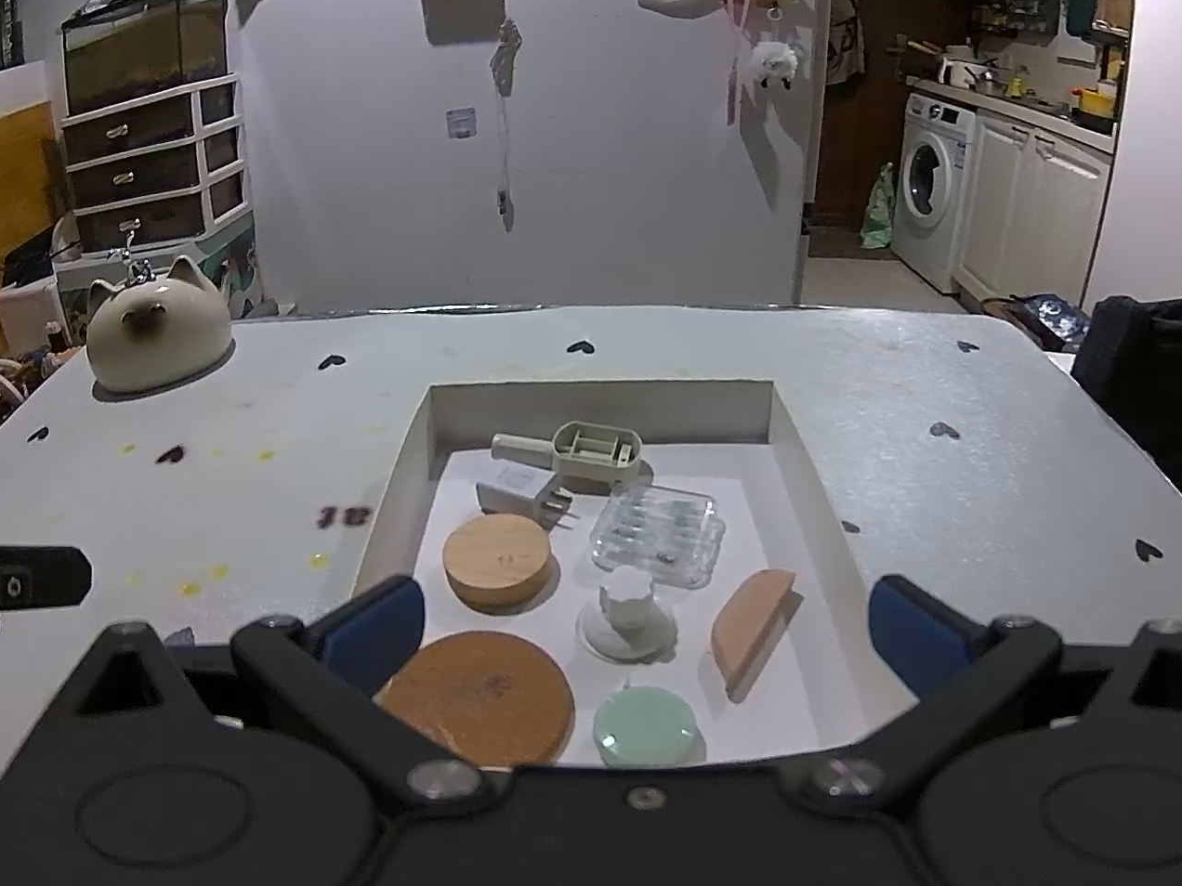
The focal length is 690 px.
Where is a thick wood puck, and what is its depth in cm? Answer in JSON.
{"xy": [499, 563], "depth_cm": 39.5}
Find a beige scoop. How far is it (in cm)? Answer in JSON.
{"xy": [578, 453], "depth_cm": 49.9}
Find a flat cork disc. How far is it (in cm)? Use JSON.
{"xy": [480, 700], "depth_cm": 31.9}
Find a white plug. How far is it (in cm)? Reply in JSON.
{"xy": [522, 491], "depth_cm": 44.1}
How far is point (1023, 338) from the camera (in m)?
0.730
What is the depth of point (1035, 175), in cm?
200.1
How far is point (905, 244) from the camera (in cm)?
304.5
